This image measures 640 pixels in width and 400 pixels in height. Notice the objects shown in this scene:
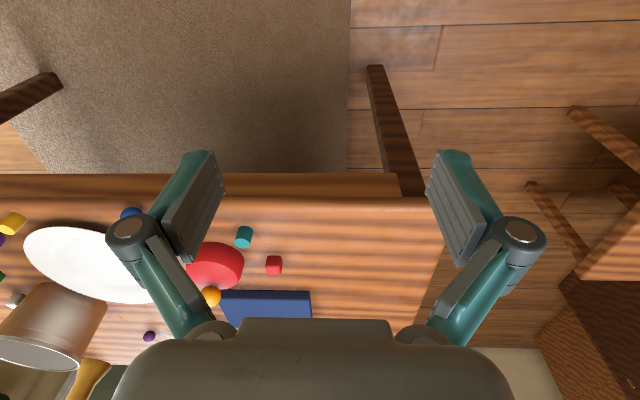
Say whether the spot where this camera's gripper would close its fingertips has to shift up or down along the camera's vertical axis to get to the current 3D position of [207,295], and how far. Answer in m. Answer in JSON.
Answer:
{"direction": "down", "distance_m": 0.179}

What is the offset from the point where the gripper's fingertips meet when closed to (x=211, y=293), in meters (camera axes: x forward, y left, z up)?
(0.374, 0.191, -0.176)

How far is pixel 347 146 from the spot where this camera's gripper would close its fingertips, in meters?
1.132

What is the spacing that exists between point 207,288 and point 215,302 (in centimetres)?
2.8

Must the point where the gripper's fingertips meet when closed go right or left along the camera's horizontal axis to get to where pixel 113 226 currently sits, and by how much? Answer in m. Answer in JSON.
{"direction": "left", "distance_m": 0.068}

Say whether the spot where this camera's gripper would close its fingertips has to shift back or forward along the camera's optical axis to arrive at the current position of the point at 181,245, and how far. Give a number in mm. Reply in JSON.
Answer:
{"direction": "back", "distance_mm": 31}

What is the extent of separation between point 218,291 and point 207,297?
0.021 metres

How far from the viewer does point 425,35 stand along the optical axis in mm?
947

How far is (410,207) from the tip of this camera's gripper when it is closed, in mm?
350

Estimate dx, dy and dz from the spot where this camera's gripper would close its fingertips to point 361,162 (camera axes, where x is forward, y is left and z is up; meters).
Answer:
(1.159, -0.182, 0.152)

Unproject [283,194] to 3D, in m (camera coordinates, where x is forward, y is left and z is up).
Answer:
(0.525, 0.065, 0.010)

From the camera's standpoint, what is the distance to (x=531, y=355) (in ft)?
8.281

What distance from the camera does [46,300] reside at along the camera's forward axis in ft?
2.010

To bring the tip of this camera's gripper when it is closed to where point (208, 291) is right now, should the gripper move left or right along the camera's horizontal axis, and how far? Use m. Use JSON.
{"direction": "left", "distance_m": 0.196}

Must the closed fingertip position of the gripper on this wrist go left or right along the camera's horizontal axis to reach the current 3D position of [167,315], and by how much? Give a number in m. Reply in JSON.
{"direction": "left", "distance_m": 0.044}

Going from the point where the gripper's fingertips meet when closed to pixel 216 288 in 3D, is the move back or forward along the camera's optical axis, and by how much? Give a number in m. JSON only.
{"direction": "forward", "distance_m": 0.386}

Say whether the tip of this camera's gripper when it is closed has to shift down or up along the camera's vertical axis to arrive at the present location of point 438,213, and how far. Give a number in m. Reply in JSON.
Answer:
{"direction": "down", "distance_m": 0.019}

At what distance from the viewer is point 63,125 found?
1209 mm

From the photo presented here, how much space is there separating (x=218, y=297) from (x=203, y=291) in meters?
0.028

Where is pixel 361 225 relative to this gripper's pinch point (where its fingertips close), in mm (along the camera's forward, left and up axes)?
(348, -67, -56)
